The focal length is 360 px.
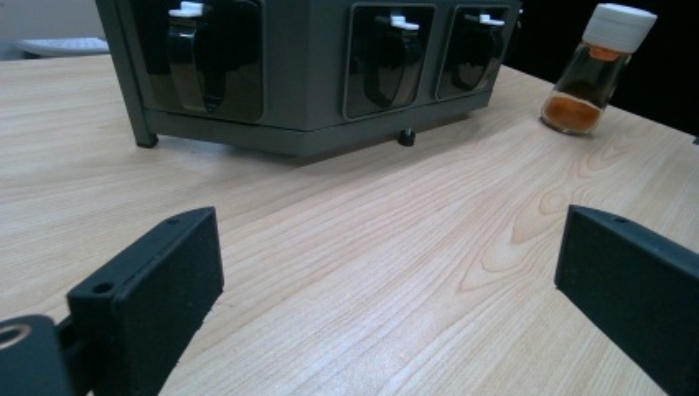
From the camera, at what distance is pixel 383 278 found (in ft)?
0.665

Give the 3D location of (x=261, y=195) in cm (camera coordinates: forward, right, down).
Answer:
(24.8, -6.1, -0.2)

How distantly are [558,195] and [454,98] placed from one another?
0.420 feet

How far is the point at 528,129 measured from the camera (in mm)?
410

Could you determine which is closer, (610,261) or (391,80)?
(610,261)

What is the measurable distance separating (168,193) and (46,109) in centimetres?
16.6

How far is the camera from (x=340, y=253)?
21.4 centimetres

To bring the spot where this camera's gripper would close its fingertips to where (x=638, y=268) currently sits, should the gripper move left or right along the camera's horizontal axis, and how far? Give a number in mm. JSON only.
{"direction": "right", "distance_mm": 52}

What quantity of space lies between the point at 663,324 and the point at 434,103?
0.927 feet

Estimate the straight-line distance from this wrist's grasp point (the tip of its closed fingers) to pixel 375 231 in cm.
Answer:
12.1

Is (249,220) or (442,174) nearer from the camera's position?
(249,220)

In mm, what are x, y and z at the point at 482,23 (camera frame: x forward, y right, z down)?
(290, 108, -142)

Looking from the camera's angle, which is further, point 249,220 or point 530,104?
point 530,104

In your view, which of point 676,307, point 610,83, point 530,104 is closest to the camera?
point 676,307

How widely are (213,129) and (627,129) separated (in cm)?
49.9

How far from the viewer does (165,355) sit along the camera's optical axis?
0.069m

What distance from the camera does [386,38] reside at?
0.787ft

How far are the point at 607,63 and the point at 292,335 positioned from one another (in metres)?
0.399

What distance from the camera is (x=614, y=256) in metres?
0.082

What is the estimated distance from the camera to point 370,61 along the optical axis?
0.248 meters

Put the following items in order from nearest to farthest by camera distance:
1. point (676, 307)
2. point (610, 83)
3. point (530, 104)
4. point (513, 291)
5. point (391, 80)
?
point (676, 307)
point (513, 291)
point (391, 80)
point (610, 83)
point (530, 104)

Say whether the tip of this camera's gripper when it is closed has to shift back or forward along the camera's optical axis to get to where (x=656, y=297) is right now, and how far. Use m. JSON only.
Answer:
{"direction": "back", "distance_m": 0.041}

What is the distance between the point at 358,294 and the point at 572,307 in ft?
0.408

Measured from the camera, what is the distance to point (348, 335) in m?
0.170

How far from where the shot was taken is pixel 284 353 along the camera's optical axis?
0.519 ft

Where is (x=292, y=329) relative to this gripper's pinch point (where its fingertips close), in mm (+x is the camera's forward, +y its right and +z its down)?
(55, -37, 54)

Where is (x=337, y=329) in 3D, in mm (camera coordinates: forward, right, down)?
(172, -6, 63)
